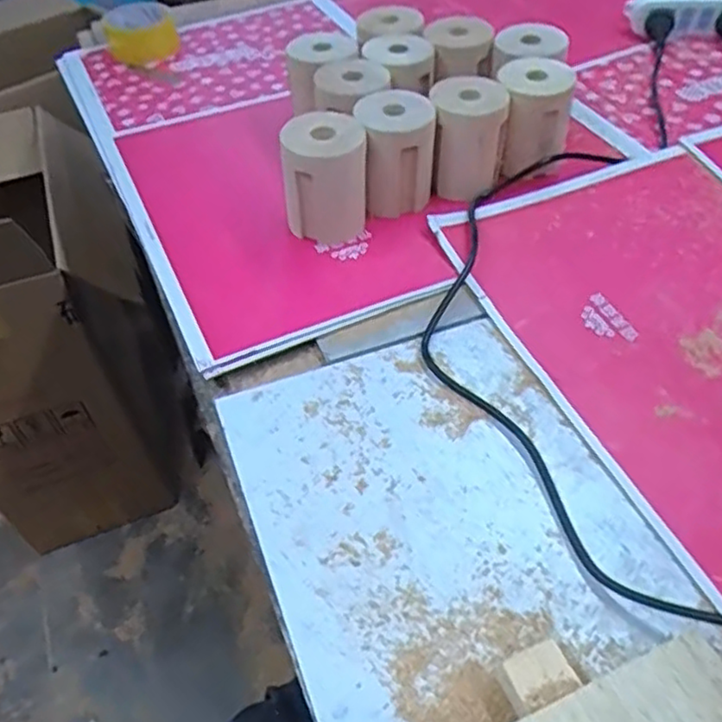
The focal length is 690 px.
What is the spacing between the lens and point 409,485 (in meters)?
0.506

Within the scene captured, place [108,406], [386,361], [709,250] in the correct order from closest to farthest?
[386,361] → [709,250] → [108,406]

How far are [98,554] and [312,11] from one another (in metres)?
0.998

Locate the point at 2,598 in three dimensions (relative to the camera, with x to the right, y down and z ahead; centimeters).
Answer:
(-63.7, 42.1, 122.4)

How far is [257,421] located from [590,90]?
620 millimetres

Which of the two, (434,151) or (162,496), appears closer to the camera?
(434,151)

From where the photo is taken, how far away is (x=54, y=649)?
114.8cm

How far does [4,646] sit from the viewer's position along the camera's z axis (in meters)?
1.158

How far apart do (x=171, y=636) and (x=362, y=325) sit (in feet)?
2.628

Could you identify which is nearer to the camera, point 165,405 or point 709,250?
point 709,250

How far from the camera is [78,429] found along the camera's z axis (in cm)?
109.8

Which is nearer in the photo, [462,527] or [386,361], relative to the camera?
[462,527]

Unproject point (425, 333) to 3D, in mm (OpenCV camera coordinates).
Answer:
(56, -24, 604)

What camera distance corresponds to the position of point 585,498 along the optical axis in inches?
19.59

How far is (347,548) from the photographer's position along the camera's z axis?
0.474m

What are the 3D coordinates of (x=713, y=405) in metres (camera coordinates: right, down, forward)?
(0.280, 0.035, 0.547)

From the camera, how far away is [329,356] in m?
0.593

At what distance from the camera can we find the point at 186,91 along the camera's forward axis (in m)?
0.893

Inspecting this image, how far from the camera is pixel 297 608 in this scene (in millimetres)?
446

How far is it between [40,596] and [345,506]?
953mm

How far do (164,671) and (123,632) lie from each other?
0.335 ft

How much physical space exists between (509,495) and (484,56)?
1.652 ft

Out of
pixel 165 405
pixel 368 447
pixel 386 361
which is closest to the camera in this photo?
pixel 368 447
